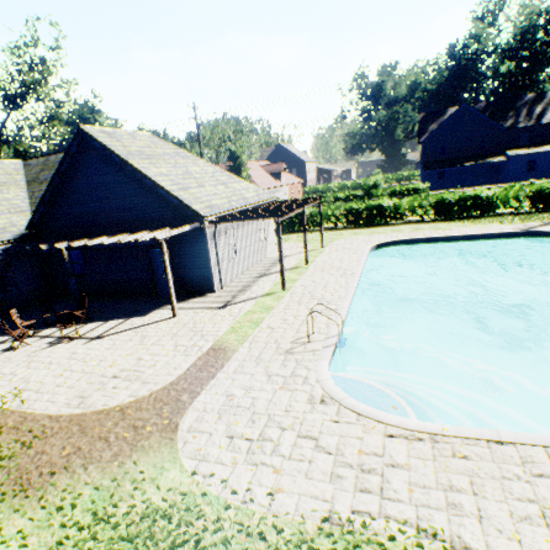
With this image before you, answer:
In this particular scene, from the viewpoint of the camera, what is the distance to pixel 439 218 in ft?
105

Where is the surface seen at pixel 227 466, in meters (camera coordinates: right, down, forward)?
(-0.83, 3.29, 6.44)

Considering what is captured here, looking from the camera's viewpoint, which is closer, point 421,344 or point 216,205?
point 421,344

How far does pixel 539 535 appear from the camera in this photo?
16.3ft

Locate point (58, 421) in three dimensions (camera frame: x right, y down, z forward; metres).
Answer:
(-4.92, 3.31, 8.19)

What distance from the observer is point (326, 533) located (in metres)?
5.06

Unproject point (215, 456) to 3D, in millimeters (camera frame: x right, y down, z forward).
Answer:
(-1081, 3257, 6706)

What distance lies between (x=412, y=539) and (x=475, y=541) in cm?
73

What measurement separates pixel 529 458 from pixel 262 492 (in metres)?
4.14

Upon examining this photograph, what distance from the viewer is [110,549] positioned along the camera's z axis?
4.86 m

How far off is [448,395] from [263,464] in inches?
276

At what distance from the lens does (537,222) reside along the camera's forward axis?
26550 mm

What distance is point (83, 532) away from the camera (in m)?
5.06

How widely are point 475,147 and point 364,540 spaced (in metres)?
67.5

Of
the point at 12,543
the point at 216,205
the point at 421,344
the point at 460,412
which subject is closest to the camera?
the point at 12,543

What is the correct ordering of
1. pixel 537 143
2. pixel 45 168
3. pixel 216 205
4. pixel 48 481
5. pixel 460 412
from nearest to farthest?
pixel 48 481, pixel 460 412, pixel 216 205, pixel 45 168, pixel 537 143

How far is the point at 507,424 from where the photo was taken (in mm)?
9923

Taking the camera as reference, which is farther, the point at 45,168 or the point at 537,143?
the point at 537,143

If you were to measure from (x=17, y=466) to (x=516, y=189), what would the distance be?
113 feet

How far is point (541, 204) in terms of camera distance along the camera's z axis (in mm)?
30185

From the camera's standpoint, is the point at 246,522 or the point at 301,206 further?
the point at 301,206

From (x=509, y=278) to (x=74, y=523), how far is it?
25702mm

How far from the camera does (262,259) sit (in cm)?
2425
